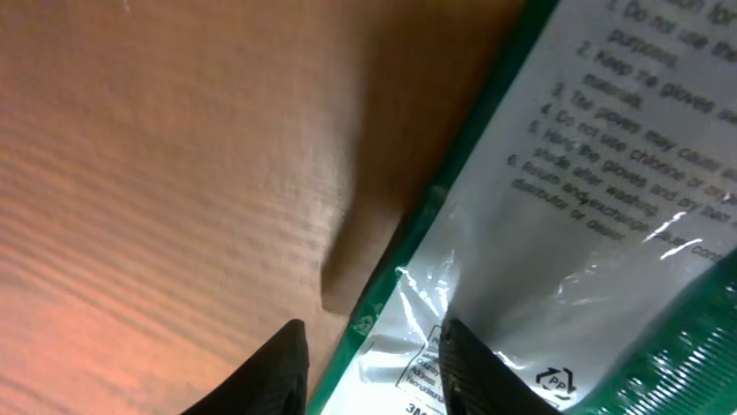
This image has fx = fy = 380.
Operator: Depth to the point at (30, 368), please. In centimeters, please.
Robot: Approximately 15.9 centimeters.
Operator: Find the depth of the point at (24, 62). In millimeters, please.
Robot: Approximately 99 millimeters.
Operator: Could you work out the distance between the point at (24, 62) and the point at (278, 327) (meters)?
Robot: About 0.100 meters, straight-line.
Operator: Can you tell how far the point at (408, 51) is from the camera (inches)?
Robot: Roughly 3.0 inches.
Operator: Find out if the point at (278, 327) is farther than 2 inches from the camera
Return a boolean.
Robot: True
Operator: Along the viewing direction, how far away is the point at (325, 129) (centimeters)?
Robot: That's 8.6 centimeters.
